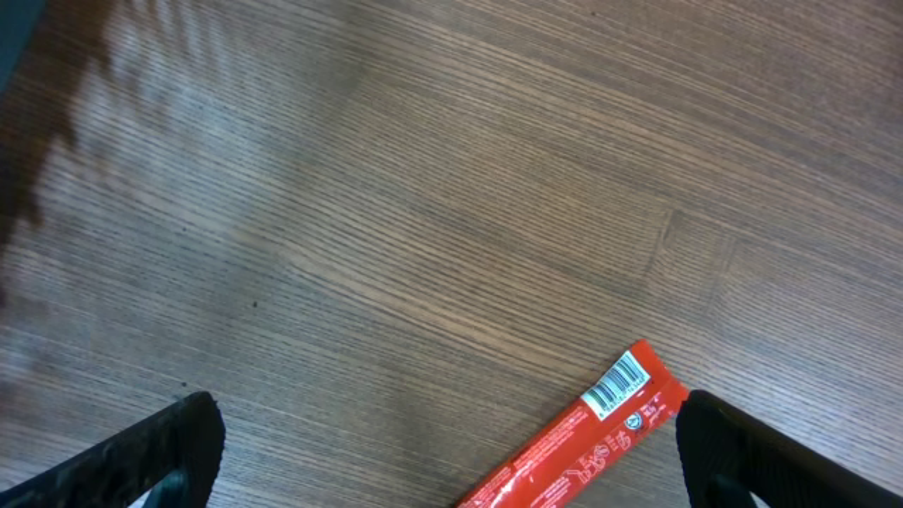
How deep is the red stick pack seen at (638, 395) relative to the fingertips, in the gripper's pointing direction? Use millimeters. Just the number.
90

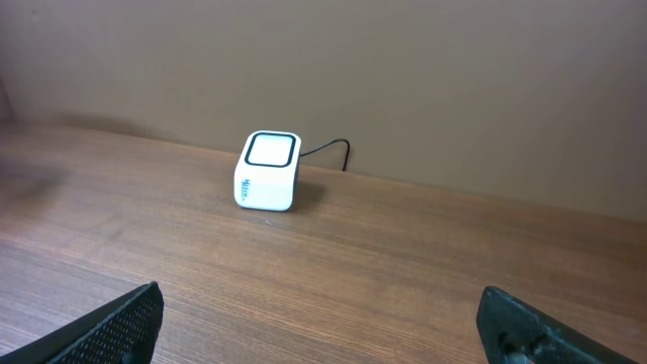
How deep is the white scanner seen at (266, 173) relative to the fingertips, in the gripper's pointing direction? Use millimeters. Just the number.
371

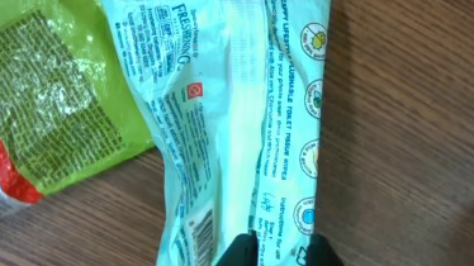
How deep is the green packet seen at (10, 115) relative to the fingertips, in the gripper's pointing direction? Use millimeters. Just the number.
63

